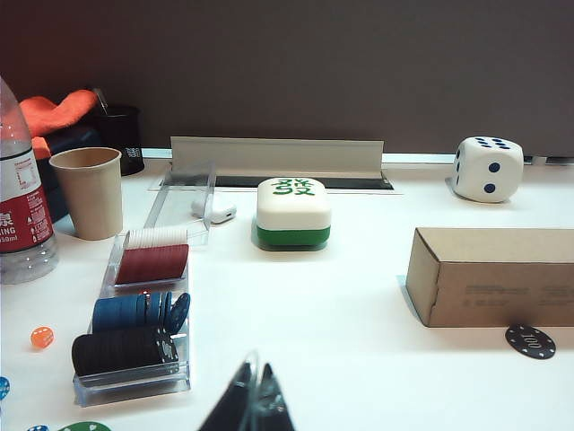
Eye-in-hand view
larger camera distance the spot at pixel [160, 219] or the chip tray seen at [134, 314]:
The spot at pixel [160, 219].
the black chip seen at [531, 341] distance from viewpoint:
34.4 centimetres.
camera range to the spot at pixel [444, 288]:
34.2 centimetres.
